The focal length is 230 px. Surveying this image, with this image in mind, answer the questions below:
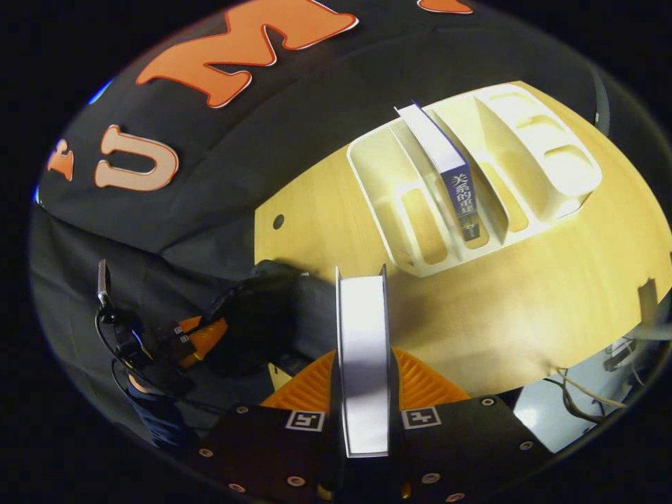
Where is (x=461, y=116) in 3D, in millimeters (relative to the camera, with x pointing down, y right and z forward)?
(-262, 201, 266)

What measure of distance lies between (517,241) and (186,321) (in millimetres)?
600

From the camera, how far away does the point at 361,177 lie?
339 mm

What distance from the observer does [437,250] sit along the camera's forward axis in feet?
1.275

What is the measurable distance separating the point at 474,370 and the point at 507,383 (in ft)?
0.254

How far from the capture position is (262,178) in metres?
0.657

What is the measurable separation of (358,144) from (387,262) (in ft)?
0.872

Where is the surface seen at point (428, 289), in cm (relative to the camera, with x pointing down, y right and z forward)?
(7.8, 16.9, 38.5)

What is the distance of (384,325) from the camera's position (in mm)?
134

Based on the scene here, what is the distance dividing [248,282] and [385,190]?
1.076ft

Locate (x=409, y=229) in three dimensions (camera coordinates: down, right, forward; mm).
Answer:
(-50, 144, 426)

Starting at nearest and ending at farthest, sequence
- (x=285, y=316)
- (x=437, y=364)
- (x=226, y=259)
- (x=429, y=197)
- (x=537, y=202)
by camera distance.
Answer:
1. (x=537, y=202)
2. (x=437, y=364)
3. (x=429, y=197)
4. (x=285, y=316)
5. (x=226, y=259)

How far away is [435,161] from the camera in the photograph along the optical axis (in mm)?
200

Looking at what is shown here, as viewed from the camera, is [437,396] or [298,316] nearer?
[437,396]

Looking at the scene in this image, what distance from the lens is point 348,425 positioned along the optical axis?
109 mm

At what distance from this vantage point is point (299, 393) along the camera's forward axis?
0.286 ft

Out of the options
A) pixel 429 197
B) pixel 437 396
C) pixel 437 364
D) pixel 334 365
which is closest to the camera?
pixel 437 396

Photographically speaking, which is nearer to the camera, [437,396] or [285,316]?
[437,396]

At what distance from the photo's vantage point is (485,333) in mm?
297

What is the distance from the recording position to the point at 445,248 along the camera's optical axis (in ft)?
1.244

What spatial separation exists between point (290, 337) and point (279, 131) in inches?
22.78

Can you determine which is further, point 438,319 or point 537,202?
point 438,319

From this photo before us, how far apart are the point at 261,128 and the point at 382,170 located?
319 mm
